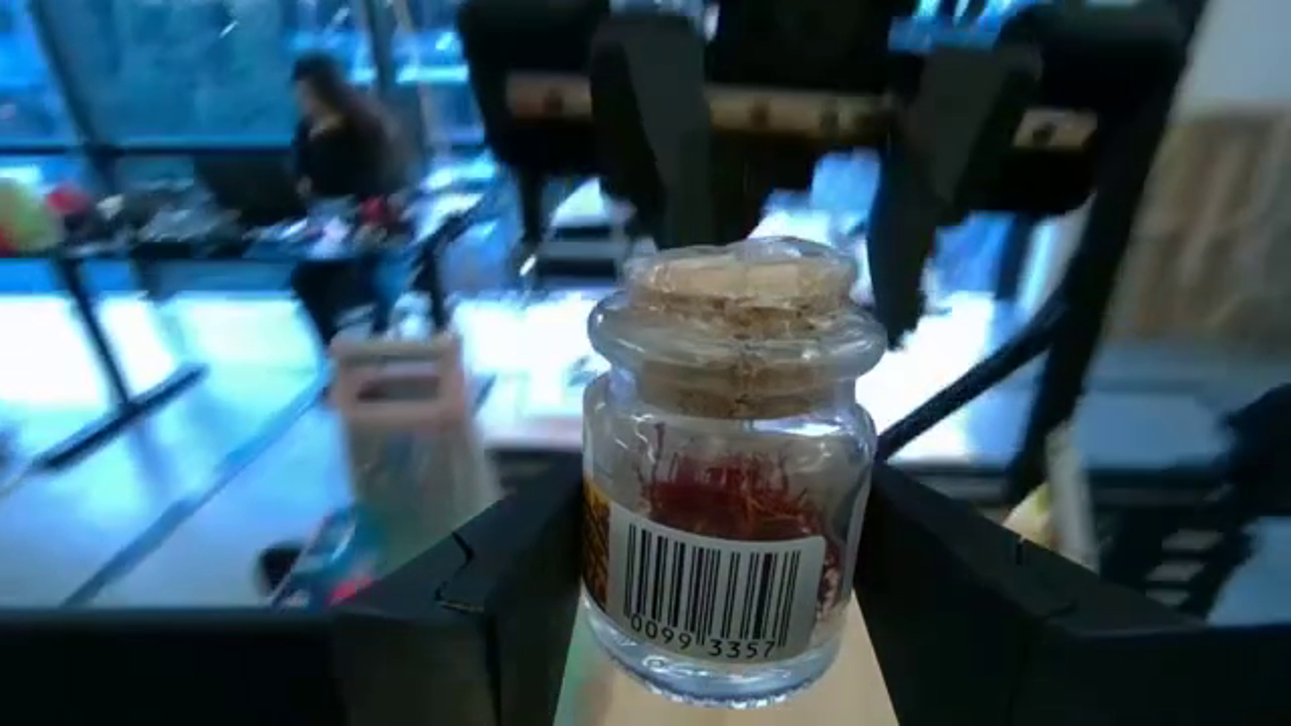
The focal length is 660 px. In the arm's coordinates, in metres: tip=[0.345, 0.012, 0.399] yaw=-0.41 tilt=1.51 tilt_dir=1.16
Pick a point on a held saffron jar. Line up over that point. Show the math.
Held saffron jar: pixel (731, 468)
Going straight down, the gripper lands at: (711, 483)
Offset right in the image ≈ -0.001 m
Offset up in the image ≈ -0.027 m (measured in the arm's xy plane; from this camera angle, the point appears above the landing spot)
Image right, in the arm's axes = (cos(yaw), sin(yaw)) = (cos(-0.41), sin(-0.41)) = (0.917, -0.399)
Image up, in the arm's axes = (-sin(yaw), cos(yaw)) = (0.399, 0.917)
Move = offset right · image right + offset up · image up = -0.001 · (0.917, -0.399) + (-0.027) · (0.399, 0.917) = (-0.012, -0.024) m
Goal = tip + move = (0.345, 0.012) + (-0.012, -0.024) = (0.333, -0.012) m
Distance to move = √((-0.012)² + (-0.024)²) = 0.027 m
Already lined up (within 0.02 m)? 0.027 ≥ 0.02, so no
